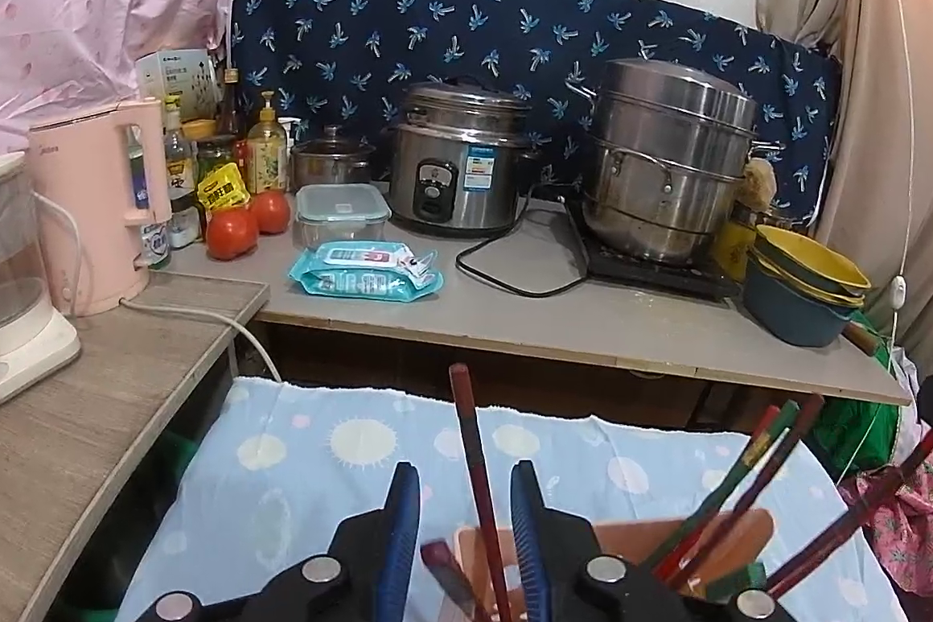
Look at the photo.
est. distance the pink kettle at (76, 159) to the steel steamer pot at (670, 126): 797 mm
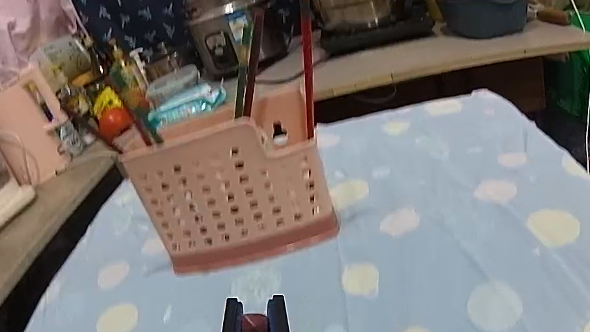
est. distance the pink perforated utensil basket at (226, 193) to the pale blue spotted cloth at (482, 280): 244 mm
